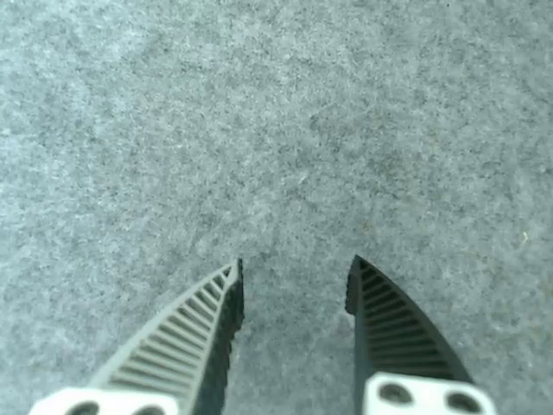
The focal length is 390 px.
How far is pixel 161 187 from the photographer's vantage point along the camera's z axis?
14.3 centimetres

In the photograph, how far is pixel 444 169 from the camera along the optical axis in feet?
0.549

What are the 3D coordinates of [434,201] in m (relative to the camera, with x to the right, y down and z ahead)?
(0.067, -0.003, 0.164)

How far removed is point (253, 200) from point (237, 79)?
49 millimetres

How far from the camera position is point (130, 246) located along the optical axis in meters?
0.138

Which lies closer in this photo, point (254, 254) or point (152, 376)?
point (152, 376)

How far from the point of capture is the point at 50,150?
137 millimetres

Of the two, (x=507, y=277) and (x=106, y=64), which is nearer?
(x=106, y=64)

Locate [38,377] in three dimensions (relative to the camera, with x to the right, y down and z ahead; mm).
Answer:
(-77, 55, 128)

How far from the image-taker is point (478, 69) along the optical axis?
17.7 cm

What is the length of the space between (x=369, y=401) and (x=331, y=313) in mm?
80

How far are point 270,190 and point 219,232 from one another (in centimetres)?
2.5

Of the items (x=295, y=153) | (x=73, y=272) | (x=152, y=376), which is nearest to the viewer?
(x=152, y=376)

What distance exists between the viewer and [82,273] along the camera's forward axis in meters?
0.134

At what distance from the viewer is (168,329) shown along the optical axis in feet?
0.313

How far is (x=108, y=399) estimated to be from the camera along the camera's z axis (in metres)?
0.072

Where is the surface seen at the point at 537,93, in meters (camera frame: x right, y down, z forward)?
(0.123, -0.053, 0.182)

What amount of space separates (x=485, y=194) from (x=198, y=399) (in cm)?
14.7

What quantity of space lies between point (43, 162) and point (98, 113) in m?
0.025

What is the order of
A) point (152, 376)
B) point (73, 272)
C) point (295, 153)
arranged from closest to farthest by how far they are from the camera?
point (152, 376), point (73, 272), point (295, 153)

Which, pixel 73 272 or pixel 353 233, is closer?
pixel 73 272

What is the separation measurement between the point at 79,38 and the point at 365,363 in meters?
0.145

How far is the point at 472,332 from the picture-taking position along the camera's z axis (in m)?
0.160
